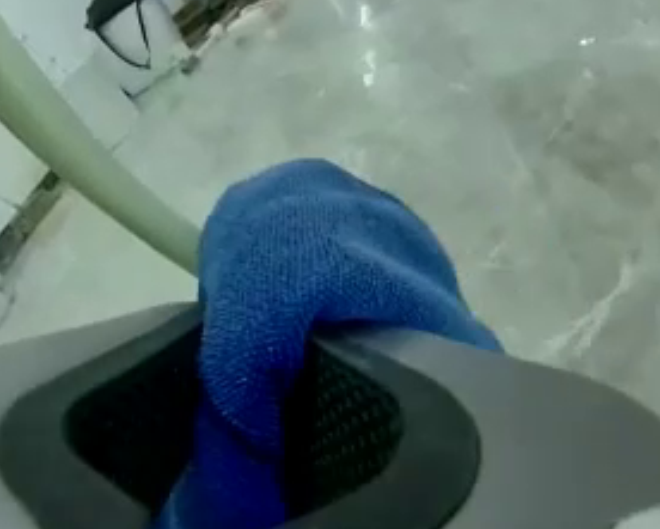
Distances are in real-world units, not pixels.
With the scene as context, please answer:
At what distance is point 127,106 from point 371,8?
48.22 inches

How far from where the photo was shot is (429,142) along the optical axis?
17.52 inches

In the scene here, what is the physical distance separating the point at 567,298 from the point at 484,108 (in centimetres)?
25.1

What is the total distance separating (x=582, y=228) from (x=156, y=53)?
210.5 cm

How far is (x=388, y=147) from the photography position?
482 mm

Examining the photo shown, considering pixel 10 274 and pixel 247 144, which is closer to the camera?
pixel 247 144

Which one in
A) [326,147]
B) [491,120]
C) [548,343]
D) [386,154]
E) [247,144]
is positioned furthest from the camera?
[247,144]

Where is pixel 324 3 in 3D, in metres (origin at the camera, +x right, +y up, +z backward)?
(0.014, 0.799, -0.944)

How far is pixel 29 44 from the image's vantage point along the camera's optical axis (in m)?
1.148

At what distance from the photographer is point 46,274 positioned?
939mm

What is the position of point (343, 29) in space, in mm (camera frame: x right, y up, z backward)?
(53, 550, -755)

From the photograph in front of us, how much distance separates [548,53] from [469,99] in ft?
0.395

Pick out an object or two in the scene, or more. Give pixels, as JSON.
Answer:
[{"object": "cloth", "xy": [304, 269]}, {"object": "handle", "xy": [56, 137]}]

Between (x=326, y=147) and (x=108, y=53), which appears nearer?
(x=326, y=147)

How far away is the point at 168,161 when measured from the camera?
0.892 metres

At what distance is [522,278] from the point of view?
0.317 meters

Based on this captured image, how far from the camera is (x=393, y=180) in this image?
44.9cm

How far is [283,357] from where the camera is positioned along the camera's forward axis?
9.4 cm
